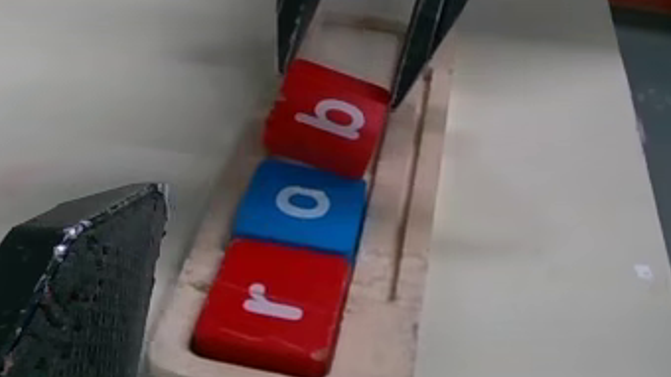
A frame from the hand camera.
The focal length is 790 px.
Can I get the width of the red block @ (273,308), in meters?
Answer:
0.031 metres
Check whether the blue tile @ (295,206) measures more than 0.015 metres from side to side.
Answer:
Yep
How far back from the lens is the blue tile @ (295,206), in meters?
Answer:
0.208 metres
